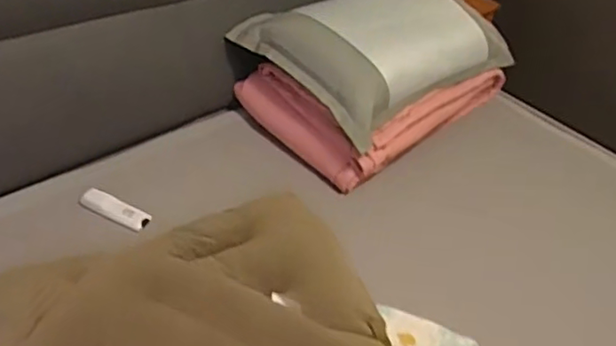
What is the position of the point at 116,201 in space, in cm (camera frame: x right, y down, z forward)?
(-41.6, 6.3, 131.8)

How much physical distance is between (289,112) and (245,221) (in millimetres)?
408

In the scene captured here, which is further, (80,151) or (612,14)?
(612,14)

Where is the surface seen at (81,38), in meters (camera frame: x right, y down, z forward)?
(-0.493, -0.292, 1.330)

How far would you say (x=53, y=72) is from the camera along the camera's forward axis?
1314 millimetres

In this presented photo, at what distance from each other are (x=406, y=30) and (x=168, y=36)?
0.602m

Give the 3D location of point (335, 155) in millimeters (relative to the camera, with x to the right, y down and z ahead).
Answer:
(67, -41, 1452)

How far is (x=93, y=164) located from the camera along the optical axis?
1433mm

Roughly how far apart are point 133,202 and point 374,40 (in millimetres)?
716

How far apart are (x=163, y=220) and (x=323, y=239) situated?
1.311 feet

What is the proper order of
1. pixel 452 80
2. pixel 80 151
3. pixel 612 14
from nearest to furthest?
pixel 80 151 → pixel 452 80 → pixel 612 14

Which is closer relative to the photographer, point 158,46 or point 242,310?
point 242,310

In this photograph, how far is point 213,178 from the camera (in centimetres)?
147.2

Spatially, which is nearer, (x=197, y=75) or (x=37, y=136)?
(x=37, y=136)

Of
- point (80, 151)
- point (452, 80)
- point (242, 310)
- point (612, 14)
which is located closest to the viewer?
point (242, 310)

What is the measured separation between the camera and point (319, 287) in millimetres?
1157

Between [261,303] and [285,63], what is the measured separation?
2.516ft

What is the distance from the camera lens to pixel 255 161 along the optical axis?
1.519 m

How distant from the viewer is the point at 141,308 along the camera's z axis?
844 millimetres

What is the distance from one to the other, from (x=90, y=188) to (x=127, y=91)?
259 mm

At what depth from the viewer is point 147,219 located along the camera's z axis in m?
1.322

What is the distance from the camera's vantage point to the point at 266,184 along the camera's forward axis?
1486mm

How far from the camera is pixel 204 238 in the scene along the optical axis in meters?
1.179
